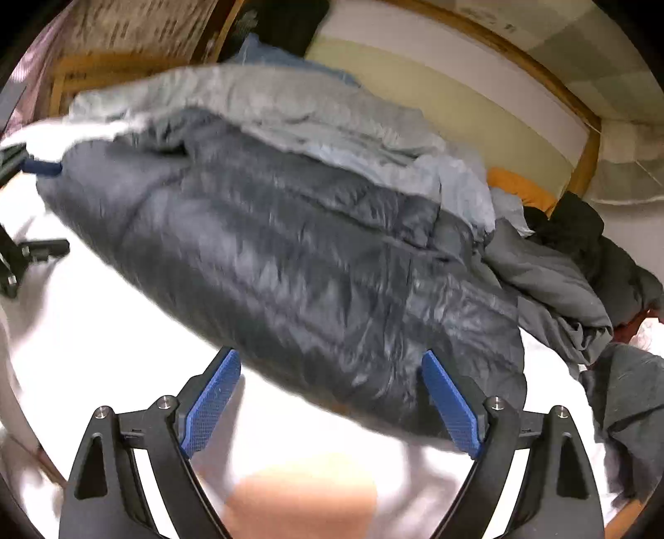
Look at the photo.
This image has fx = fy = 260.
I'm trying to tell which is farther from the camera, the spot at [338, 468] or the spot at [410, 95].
spot at [410, 95]

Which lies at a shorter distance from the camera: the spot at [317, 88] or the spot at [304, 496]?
spot at [304, 496]

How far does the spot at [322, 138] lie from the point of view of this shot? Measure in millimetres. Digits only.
657

